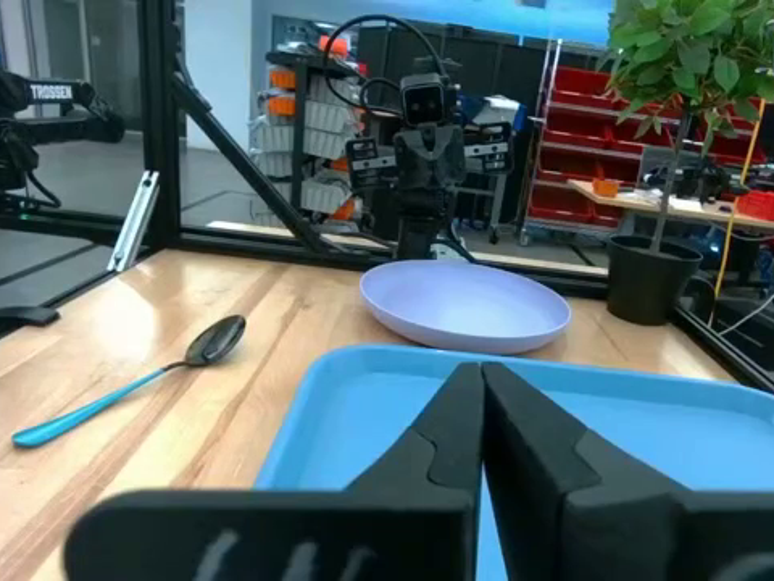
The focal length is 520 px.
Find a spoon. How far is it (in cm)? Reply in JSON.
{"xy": [215, 344], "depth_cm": 44.2}
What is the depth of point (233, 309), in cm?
55.0
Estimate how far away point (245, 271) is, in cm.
66.0
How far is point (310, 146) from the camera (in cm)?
250.9
